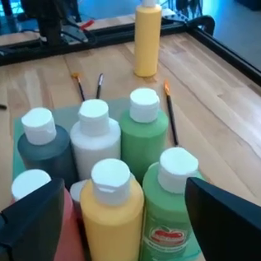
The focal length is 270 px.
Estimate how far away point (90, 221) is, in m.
0.197
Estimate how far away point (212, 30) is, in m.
0.731
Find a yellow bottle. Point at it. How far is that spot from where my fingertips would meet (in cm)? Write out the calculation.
Where the fingertips would meet: at (131, 192), depth ≈ 10.9 cm
Yellow bottle: at (112, 216), depth ≈ 19.1 cm
Ahead = object depth − fingertip depth = 19.1 − 10.9 = 8.2 cm
Right of the fingertips ≈ -0.6 cm
Down from the fingertips ≈ 3.1 cm
Straight-line distance = √(ahead² + right² + down²) = √(8.2² + (-0.6)² + 3.1²) = 8.8 cm
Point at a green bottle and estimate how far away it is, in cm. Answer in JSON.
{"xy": [167, 216], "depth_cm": 20.1}
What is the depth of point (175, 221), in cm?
20.4
